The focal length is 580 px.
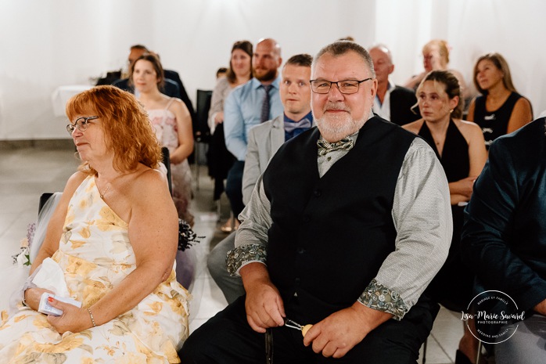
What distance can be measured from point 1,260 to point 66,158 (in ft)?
13.6

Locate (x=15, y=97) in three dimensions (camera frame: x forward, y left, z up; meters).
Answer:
(8.68, 3.89, 1.27)

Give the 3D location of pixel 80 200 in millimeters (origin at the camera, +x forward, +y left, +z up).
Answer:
(1986, 665, -62)

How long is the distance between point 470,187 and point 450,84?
632 mm

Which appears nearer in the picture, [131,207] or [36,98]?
[131,207]

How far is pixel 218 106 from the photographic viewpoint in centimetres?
536

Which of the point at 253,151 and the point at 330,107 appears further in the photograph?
the point at 253,151

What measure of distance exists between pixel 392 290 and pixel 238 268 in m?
0.57

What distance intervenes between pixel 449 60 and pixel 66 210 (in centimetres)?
562

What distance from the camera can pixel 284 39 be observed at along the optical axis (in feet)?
28.4

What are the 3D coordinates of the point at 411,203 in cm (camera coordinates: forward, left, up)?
(174, -42, -6)

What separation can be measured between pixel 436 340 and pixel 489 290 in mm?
956

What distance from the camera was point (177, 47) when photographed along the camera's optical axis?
8.65 metres

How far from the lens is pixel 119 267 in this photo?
6.23ft

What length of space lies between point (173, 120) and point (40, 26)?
538cm

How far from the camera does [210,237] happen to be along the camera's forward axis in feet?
14.5

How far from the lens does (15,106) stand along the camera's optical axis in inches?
342

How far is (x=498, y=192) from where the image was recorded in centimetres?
187

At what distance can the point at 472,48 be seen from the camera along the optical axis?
243 inches

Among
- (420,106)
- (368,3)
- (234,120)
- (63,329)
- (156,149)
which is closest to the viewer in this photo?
(63,329)

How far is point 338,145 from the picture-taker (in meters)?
1.90

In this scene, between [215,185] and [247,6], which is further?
[247,6]

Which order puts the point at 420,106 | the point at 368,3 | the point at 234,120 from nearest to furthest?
the point at 420,106 → the point at 234,120 → the point at 368,3
